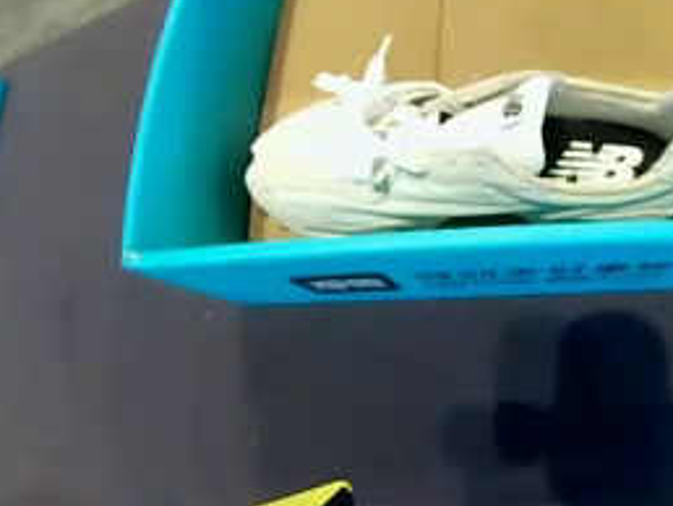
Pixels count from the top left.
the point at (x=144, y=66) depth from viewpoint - 20.2 in
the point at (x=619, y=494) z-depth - 11.7 in
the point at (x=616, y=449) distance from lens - 11.9 in
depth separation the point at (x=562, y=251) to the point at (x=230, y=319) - 7.3 in
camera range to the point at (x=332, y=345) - 15.0 in
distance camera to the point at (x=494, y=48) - 15.2 in
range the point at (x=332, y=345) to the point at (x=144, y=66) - 13.5 in
